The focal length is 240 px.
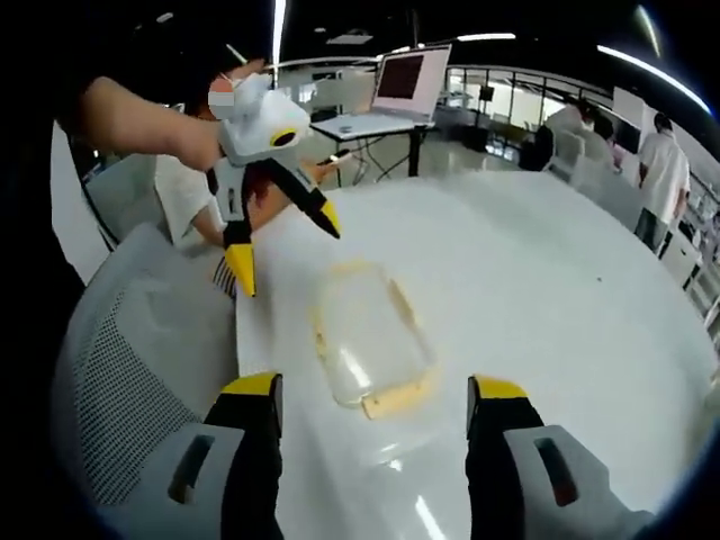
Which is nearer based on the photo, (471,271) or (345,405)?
(345,405)

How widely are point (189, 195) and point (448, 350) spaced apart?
499mm

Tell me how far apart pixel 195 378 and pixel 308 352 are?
0.134m

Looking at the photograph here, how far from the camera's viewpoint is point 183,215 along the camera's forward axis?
1.173 ft

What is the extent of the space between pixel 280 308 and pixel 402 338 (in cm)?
15.4

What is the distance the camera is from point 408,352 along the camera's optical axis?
0.782 feet

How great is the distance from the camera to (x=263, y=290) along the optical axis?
307 mm

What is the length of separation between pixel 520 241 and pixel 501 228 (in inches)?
1.91

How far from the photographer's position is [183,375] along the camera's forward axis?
17.2cm

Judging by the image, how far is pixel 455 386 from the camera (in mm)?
206

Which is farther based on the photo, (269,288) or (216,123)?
(269,288)

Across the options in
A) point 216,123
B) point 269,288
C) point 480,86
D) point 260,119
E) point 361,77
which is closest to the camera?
point 260,119

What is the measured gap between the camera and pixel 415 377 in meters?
0.217

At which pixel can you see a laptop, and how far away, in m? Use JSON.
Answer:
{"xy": [411, 84], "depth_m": 0.523}

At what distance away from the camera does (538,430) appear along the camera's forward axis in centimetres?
5.1

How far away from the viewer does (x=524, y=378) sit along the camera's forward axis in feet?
0.659

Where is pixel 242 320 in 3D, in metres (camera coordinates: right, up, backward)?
(-0.162, -0.059, -0.270)

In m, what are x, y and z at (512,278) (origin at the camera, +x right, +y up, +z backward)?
(0.217, -0.007, -0.315)
